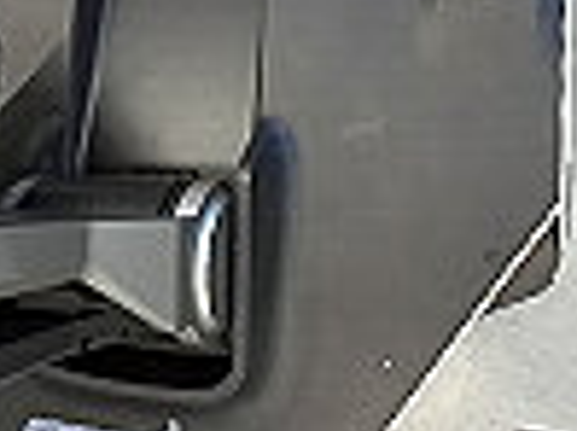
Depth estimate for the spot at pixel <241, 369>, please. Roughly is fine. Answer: 39 cm.
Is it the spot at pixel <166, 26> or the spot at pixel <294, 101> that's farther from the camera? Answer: The spot at pixel <166, 26>.
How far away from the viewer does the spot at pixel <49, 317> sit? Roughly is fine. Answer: 27 cm.
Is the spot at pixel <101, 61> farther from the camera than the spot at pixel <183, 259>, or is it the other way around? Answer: The spot at pixel <101, 61>.
